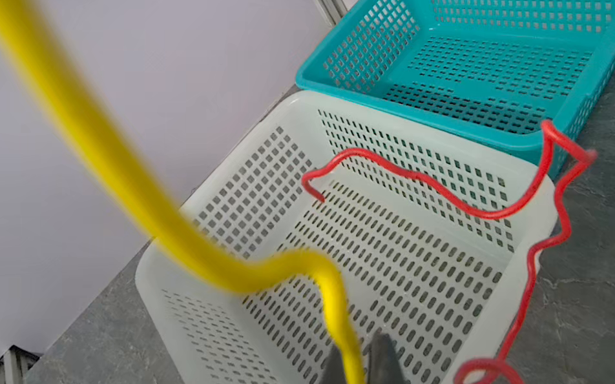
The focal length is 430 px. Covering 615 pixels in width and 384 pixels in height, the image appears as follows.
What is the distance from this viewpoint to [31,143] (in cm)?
63.7

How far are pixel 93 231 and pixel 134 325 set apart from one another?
18.6 centimetres

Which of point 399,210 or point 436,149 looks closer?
point 436,149

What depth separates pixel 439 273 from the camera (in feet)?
1.33

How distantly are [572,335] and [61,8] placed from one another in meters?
0.68

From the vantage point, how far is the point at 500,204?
0.34 m

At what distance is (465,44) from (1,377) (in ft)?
2.54

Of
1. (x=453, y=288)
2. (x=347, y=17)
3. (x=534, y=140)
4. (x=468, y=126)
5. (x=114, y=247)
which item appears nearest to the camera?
(x=534, y=140)

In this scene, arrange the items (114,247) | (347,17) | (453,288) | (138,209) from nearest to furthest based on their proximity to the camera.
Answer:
(138,209), (453,288), (347,17), (114,247)

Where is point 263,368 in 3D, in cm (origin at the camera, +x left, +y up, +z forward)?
(3.7, -14.6, 43.8)

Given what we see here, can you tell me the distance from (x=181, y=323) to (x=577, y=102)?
0.38m

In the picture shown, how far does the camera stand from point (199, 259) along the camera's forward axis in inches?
2.60

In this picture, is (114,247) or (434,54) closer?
(434,54)

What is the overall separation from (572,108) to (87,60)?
61.7cm

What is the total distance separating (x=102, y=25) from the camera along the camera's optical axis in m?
0.63

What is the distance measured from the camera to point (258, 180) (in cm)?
53.0

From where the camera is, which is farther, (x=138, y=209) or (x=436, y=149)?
(x=436, y=149)

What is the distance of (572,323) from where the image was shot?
331 mm

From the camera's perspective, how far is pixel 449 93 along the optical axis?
0.53 m

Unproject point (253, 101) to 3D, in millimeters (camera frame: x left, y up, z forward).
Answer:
(95, 159, 800)

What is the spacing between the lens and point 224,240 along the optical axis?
1.719 feet

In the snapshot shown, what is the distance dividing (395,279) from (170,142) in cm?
46.5

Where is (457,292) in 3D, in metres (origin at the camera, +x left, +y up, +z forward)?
(-0.134, -0.080, 0.389)
